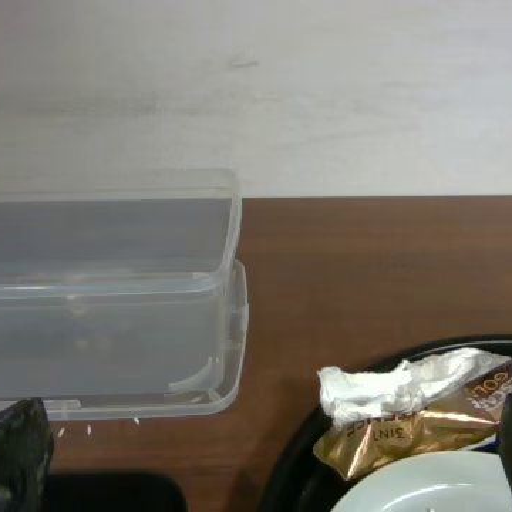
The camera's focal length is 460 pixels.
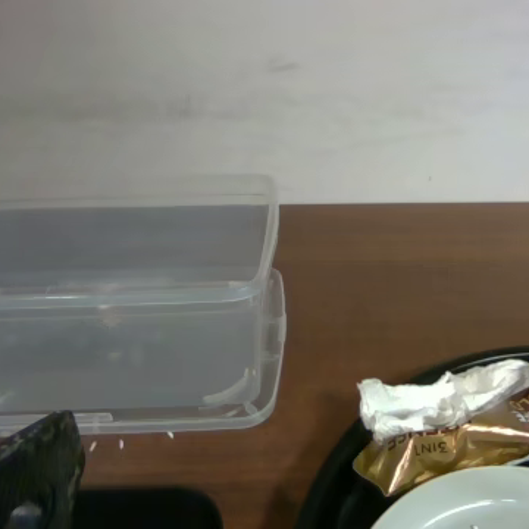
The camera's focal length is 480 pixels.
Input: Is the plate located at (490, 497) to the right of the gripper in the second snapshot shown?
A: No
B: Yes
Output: B
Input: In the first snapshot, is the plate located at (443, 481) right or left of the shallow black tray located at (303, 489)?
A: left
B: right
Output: B
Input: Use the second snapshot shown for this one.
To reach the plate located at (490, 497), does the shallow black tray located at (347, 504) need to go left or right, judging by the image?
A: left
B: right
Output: B
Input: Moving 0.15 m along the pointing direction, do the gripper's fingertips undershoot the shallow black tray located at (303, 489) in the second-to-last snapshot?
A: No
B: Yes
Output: A
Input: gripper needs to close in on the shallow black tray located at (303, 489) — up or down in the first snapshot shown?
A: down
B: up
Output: A
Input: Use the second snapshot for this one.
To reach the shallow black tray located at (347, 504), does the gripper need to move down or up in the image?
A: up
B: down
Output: B
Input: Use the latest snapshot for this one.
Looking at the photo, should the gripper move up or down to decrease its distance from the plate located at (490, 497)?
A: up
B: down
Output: B
